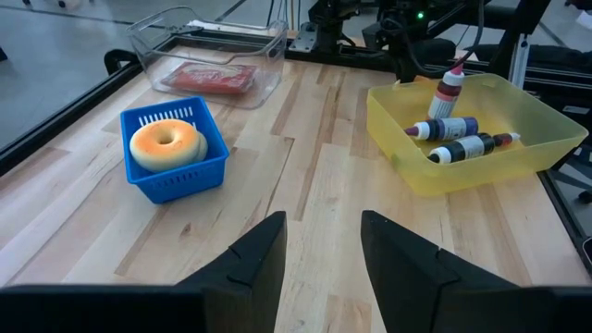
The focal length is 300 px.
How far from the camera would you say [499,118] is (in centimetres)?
52.7

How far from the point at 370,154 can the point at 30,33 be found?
3.833 m

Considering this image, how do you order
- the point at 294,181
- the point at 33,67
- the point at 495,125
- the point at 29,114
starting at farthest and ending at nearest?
the point at 33,67
the point at 29,114
the point at 495,125
the point at 294,181

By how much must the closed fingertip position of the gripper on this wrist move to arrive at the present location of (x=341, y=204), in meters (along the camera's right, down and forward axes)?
(0.045, 0.027, 0.272)

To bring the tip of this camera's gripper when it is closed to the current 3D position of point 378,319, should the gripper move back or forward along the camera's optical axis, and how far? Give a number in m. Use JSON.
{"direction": "forward", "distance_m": 0.171}

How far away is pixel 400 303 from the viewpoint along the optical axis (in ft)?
0.248

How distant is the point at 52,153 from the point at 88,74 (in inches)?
94.59

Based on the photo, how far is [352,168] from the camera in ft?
1.422

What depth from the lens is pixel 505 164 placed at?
0.403m

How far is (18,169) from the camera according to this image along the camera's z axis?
1.329ft

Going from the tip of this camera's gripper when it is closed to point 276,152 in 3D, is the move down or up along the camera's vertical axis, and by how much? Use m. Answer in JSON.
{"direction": "up", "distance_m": 0.044}

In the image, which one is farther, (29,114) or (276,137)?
(29,114)

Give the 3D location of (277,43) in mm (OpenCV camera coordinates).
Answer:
(-37, -224, 532)

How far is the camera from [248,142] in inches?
18.34

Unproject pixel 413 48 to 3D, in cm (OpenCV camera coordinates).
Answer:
(18.4, -19.3, 47.7)

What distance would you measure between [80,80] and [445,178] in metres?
2.712

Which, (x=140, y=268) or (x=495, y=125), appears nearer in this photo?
(x=140, y=268)

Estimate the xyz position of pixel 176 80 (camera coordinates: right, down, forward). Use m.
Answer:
(-0.223, -0.161, 0.544)

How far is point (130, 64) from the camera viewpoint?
61.4 cm

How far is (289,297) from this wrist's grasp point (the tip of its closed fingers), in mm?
213

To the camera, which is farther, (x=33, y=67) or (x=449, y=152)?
(x=33, y=67)

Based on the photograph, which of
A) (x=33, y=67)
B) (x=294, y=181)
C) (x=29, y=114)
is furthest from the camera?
(x=33, y=67)

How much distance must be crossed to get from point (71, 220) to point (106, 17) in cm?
386.0

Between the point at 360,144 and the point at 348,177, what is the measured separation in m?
0.080

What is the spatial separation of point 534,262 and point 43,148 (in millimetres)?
668

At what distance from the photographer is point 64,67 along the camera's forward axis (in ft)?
7.885

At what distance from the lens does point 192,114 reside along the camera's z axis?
17.34 inches
